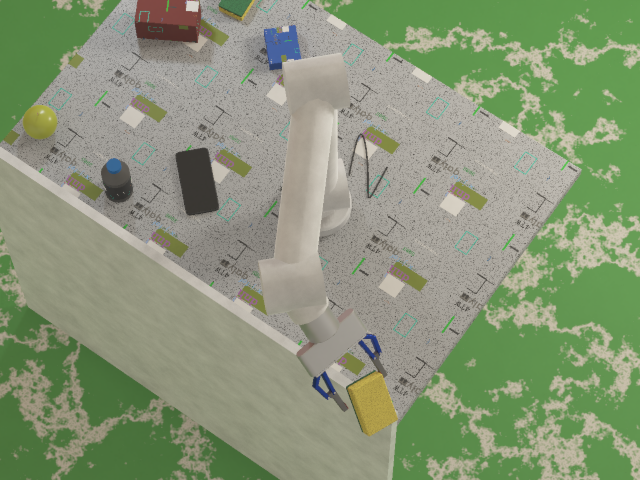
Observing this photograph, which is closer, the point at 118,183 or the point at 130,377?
the point at 118,183

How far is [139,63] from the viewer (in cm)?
472.6

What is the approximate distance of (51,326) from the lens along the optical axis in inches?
212.00

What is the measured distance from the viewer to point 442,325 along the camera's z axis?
14.713 ft

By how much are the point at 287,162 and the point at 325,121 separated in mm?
104

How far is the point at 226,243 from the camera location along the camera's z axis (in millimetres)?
4559

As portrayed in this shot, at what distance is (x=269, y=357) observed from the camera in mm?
4454

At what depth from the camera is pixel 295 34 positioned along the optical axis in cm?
471.8

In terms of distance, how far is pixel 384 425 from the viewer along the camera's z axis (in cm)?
422.9

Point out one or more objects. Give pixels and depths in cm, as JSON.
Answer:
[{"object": "box", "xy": [281, 45], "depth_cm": 470.8}]

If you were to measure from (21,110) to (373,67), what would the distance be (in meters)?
1.26

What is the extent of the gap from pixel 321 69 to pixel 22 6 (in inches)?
73.68

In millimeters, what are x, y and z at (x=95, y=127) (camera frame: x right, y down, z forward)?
(-479, -240, 4666)

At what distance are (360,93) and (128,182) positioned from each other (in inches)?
21.44

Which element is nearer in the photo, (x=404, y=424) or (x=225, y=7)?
(x=225, y=7)

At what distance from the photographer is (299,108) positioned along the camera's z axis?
13.362 ft

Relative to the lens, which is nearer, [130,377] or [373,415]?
[373,415]

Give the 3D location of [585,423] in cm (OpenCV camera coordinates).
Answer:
(64.1, 44.3, 527.9)
